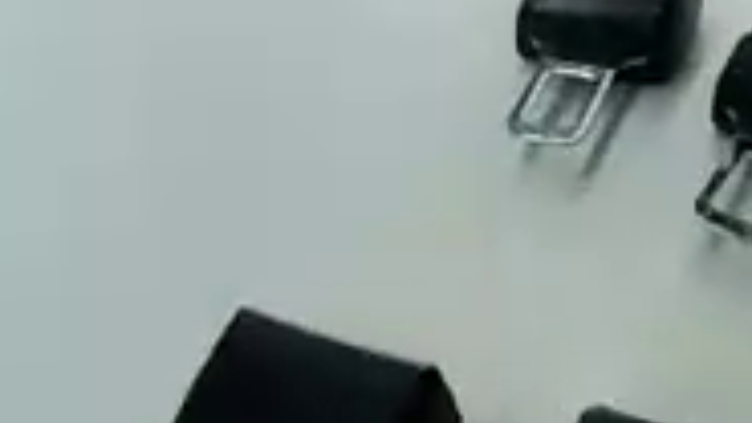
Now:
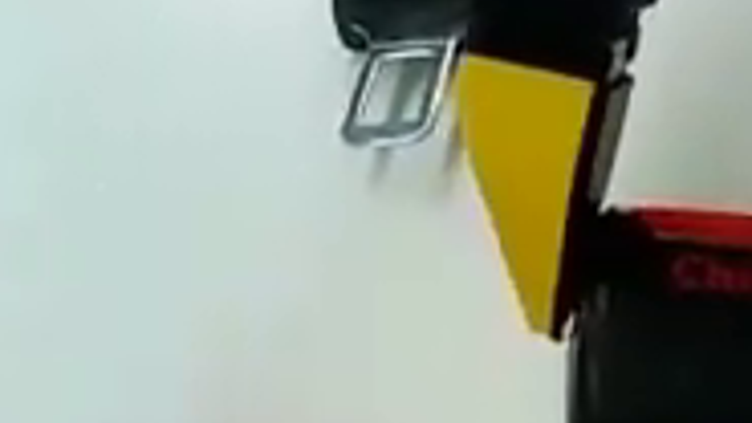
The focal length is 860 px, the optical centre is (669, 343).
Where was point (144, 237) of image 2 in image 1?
[310, 162]
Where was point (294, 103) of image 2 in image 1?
[466, 84]
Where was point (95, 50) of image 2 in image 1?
out of view
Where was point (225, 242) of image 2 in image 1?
[384, 184]
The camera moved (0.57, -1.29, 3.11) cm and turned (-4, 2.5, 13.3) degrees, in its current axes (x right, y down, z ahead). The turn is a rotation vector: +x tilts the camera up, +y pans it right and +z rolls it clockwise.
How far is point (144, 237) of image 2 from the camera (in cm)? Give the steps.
Same point in image 1: (310, 162)
Lens distortion: too large to triangulate
Depth ≈ 16.1 cm
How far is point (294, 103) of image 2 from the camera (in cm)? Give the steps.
Same point in image 1: (466, 84)
Lens distortion: too large to triangulate
Depth ≈ 18.0 cm
